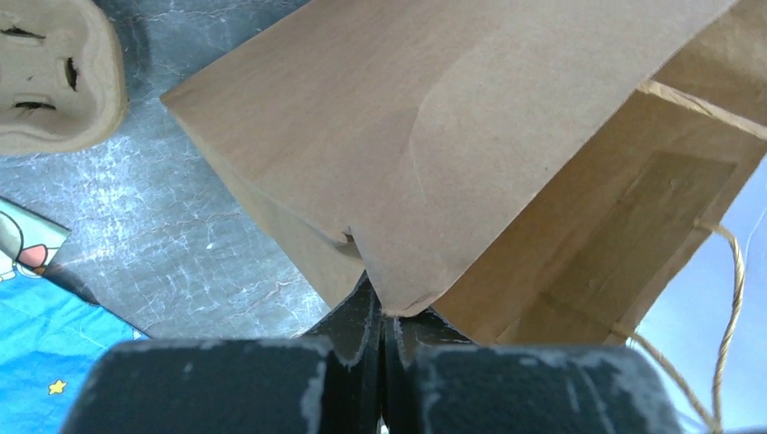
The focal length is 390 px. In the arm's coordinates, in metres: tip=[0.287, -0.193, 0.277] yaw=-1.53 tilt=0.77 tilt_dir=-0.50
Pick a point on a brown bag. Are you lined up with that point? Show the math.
Brown bag: pixel (432, 136)
Where the gripper would land, going straight down: (263, 178)
Offset right in the image ≈ 0.007 m
Offset up in the image ≈ 0.049 m
Image right, in the arm's axes = (cos(yaw), sin(yaw)) = (cos(-1.53), sin(-1.53)) = (0.041, -0.999)
Image up, in the arm's axes = (-sin(yaw), cos(yaw)) = (0.999, 0.041)
Move = offset right · image right + offset up · image up = 0.007 · (0.041, -0.999) + 0.049 · (0.999, 0.041) = (0.049, -0.005) m
Goal = tip + move = (0.287, -0.193) + (0.049, -0.005) = (0.336, -0.198) m
Distance to move = √(0.049² + (-0.005)²) = 0.049 m
Lined up (within 0.02 m)? 0.049 ≥ 0.02, so no
